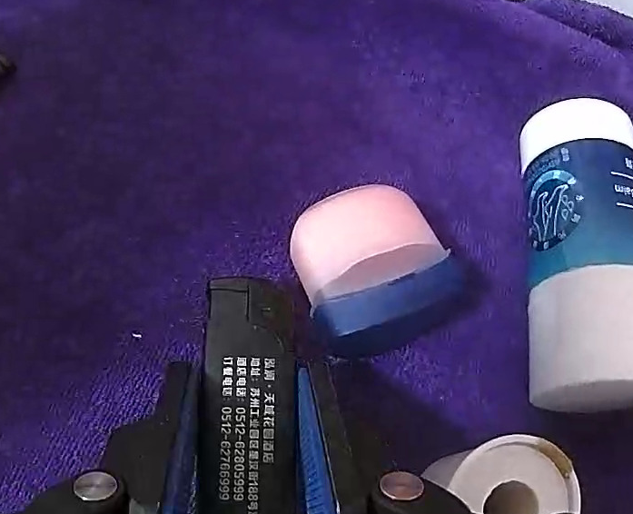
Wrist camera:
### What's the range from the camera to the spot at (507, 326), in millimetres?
137

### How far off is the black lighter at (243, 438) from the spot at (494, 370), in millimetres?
63

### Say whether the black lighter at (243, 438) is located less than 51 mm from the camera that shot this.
No.

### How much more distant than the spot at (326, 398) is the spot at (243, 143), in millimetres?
48

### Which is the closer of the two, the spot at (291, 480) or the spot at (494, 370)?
spot at (291, 480)

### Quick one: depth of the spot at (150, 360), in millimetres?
127

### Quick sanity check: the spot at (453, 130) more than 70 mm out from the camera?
Yes.

